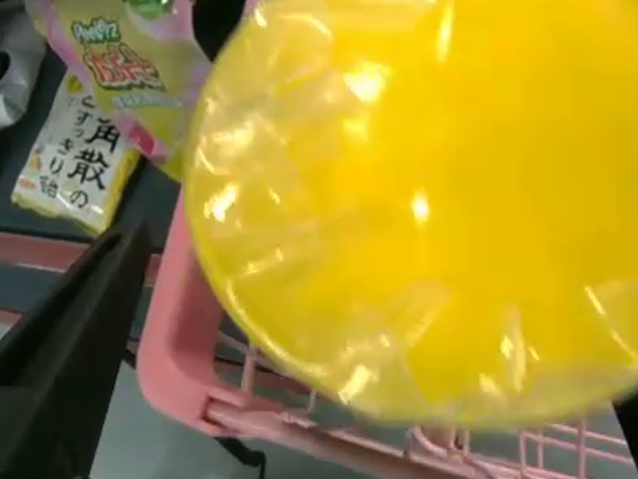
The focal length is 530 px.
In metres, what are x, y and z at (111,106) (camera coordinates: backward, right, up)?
(-0.404, -0.159, 0.101)

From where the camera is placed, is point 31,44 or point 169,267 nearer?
point 169,267

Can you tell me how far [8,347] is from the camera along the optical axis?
82 millimetres

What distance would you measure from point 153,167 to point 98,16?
17.2 centimetres

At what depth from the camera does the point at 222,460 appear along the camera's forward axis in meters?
0.87

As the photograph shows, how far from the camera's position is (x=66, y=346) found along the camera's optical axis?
8.4 centimetres

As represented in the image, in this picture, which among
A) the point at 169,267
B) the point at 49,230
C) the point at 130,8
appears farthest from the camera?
the point at 49,230

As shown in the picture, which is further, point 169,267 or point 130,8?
point 130,8

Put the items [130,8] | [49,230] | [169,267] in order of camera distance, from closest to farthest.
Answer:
1. [169,267]
2. [130,8]
3. [49,230]

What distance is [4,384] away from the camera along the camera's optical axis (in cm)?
7.9

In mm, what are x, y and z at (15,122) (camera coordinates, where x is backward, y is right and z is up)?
(-570, -331, 126)

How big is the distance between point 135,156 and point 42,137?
4.26 inches

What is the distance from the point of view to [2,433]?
0.07 metres

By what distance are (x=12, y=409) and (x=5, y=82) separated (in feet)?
2.03

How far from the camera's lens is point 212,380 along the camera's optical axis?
164mm

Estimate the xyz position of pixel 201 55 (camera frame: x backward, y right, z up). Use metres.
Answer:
(-0.307, -0.068, 0.106)

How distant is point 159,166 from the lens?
0.44m

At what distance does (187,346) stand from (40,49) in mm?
582

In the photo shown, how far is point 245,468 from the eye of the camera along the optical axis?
2.805ft

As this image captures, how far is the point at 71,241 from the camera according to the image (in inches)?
19.70

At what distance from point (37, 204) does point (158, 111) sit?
0.686 feet

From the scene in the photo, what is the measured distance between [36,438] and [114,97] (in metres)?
0.37
